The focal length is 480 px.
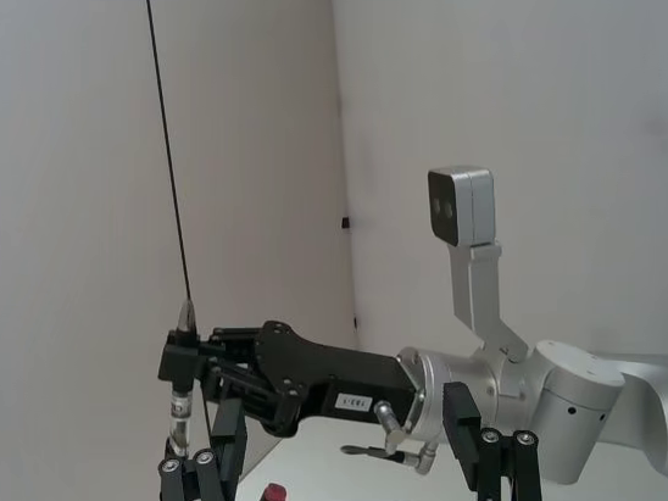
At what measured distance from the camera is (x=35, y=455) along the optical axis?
0.331 meters

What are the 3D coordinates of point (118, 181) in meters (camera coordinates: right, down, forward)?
(-0.181, -0.059, 0.400)

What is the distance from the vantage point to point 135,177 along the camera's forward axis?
1.365ft

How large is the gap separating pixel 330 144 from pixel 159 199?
1.221ft

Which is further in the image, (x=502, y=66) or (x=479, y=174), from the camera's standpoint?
(x=502, y=66)

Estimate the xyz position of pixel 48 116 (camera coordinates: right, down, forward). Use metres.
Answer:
(-0.208, -0.098, 0.342)

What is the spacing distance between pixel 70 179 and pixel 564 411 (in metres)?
0.384

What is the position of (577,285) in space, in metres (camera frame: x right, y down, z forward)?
(0.358, 0.052, 0.710)

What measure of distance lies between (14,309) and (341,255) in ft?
1.741

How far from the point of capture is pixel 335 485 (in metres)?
0.526

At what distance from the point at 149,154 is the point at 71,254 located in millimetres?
119

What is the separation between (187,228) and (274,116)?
0.215m

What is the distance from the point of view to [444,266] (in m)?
0.774

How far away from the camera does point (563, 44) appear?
2.120 ft

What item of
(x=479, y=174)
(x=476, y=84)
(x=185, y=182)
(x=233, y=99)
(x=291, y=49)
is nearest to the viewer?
(x=479, y=174)

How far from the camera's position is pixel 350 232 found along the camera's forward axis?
2.696 ft

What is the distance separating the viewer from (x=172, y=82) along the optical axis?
1.488 ft

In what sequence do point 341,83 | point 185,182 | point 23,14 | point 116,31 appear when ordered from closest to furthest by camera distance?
point 23,14
point 116,31
point 185,182
point 341,83

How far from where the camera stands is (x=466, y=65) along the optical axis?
27.42 inches

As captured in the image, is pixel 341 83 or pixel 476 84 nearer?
pixel 476 84

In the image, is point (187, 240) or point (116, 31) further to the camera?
point (187, 240)

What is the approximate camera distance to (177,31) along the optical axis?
0.457 m

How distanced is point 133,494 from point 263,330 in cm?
22.4
